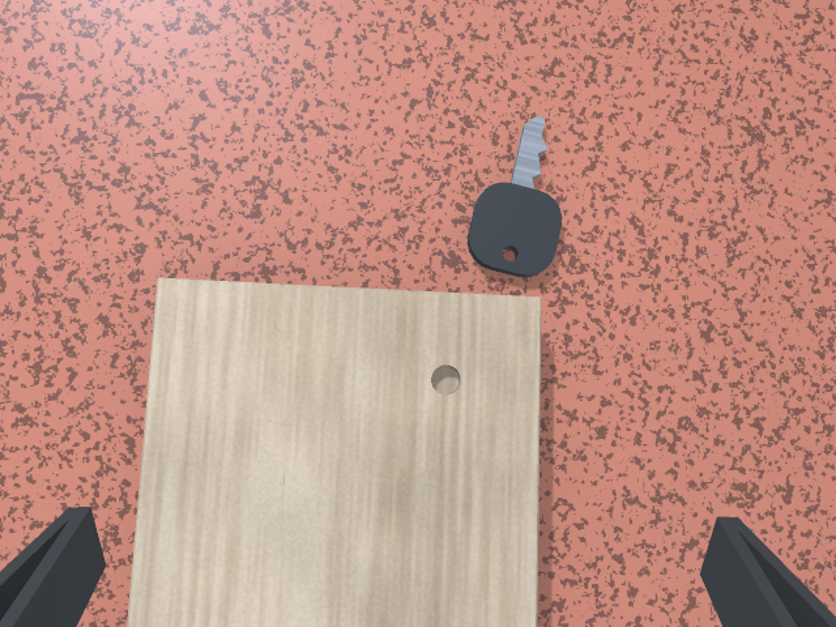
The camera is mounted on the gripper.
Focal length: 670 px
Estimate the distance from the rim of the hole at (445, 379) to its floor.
0.3 centimeters
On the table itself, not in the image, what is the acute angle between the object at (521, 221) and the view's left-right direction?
76 deg
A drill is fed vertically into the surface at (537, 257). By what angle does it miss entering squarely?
0 deg
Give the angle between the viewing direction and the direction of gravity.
9 deg
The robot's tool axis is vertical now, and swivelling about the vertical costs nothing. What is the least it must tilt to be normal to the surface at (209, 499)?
0 deg
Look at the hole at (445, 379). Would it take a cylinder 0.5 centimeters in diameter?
Yep
